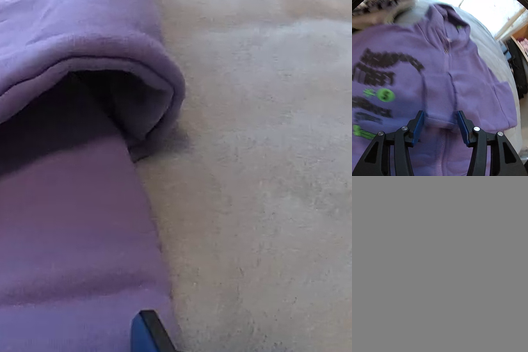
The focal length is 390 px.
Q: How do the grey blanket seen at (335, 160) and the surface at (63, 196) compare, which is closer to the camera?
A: the surface at (63, 196)
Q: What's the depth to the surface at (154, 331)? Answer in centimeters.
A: about 10.0 cm
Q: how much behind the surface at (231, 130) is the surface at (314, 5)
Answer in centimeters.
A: about 7.0 cm
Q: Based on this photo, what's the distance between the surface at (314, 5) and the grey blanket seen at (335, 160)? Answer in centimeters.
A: about 14.3 cm
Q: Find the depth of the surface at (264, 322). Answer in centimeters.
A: about 14.1 cm
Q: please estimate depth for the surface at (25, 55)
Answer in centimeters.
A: about 14.1 cm
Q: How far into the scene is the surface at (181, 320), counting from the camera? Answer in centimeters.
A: about 14.0 cm
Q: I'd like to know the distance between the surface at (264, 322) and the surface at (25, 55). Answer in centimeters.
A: about 13.8 cm
